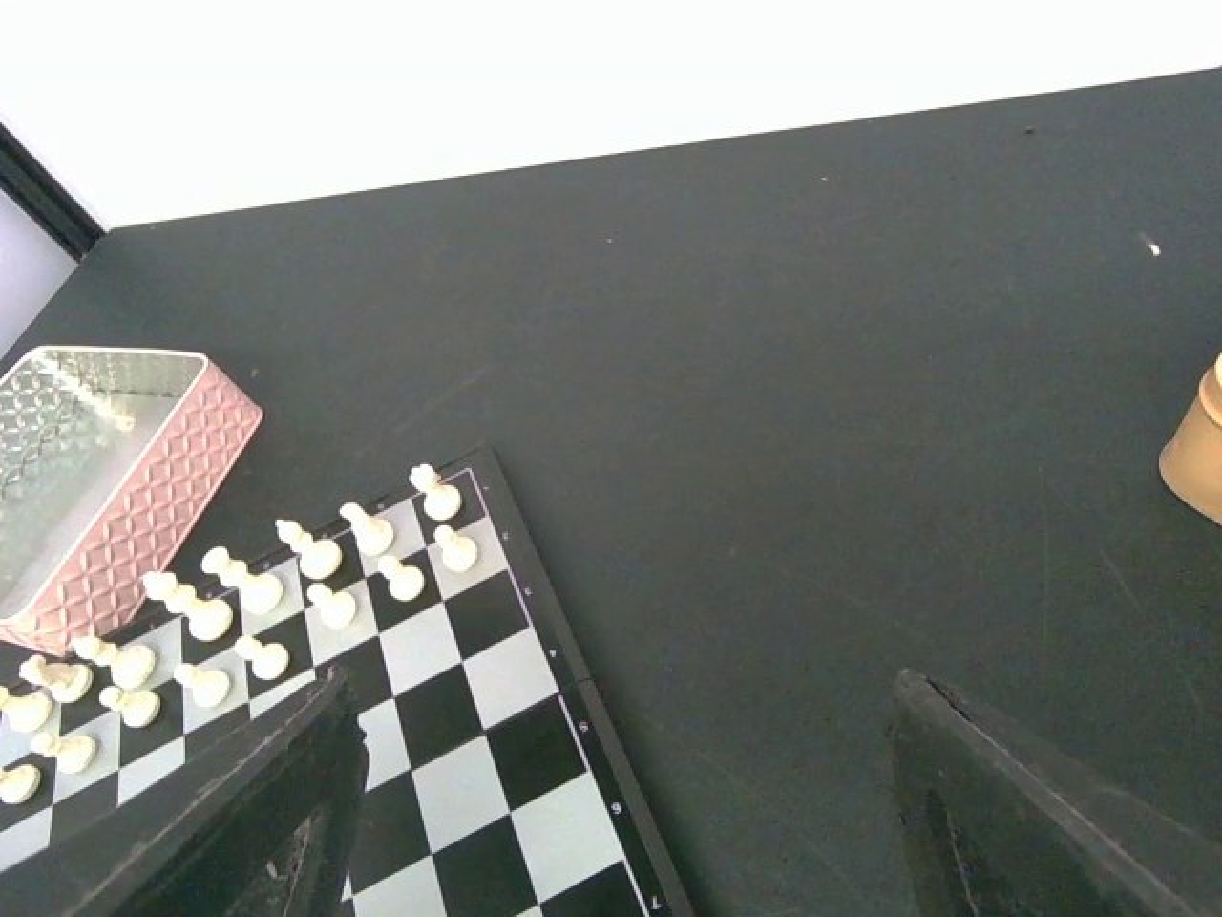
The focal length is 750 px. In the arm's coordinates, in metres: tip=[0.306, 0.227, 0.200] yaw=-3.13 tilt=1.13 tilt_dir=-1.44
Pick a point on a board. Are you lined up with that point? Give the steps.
Board: at (503, 810)
Where the gripper would land if lowered vertically: (766, 913)
Gap right in the picture: about -0.089 m
Gap up in the picture: about 0.033 m
Picture right, in the arm's axes = (cos(yaw), sin(yaw)) = (cos(-3.13), sin(-3.13)) = (-1.000, -0.012)
Picture up, in the arm's axes = (-sin(yaw), cos(yaw)) = (0.012, -1.000)
Move = gap right * picture right + gap up * picture up = -0.089 * (-1.000, -0.012) + 0.033 * (0.012, -1.000) = (0.089, -0.032) m
Target = tip + move = (0.306, 0.227) + (0.089, -0.032) = (0.395, 0.195) m
Distance to move = sqrt(0.089^2 + (-0.032)^2) = 0.095 m
Lined up (within 0.02 m)? 0.095 >= 0.02, so no
